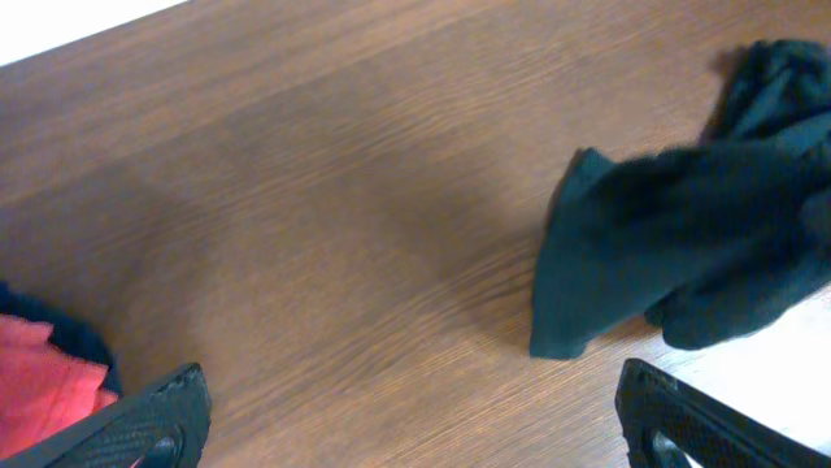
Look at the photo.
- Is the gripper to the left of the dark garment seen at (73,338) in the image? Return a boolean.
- false
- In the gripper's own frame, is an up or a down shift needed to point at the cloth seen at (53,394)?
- down
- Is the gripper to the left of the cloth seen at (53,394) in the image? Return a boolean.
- false
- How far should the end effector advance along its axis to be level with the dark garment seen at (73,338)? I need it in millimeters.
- 180 mm
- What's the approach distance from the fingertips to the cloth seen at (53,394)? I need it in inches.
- 4.2 in
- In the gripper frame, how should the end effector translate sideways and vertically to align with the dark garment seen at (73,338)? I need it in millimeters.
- left: 262 mm and down: 139 mm
